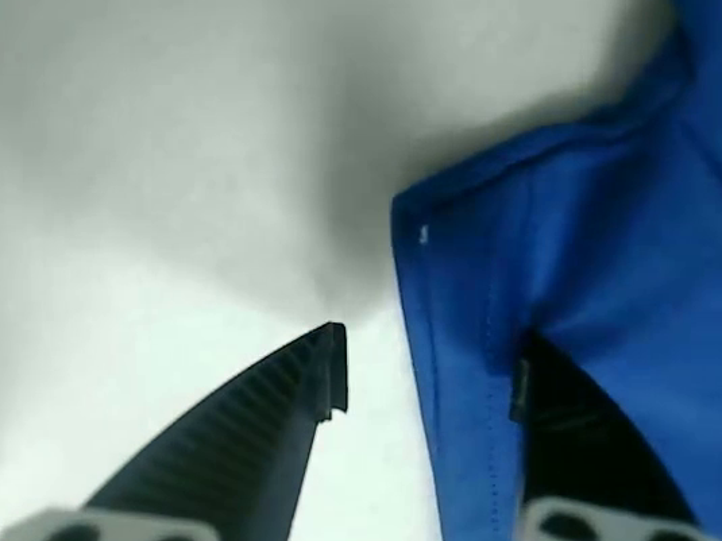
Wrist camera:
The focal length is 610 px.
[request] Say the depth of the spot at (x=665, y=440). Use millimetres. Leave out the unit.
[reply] 124
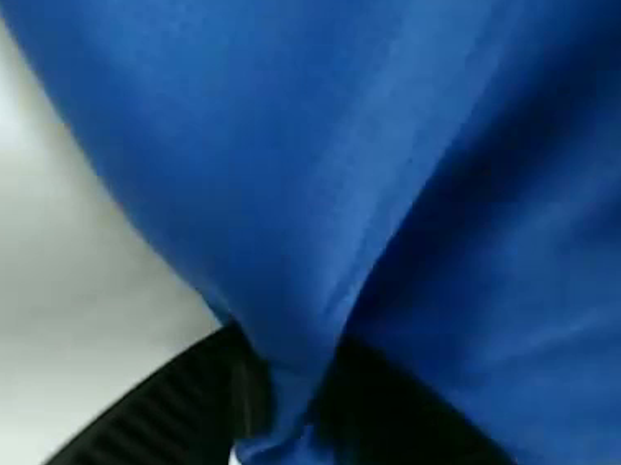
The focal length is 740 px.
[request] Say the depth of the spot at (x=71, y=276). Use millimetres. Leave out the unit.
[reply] 114
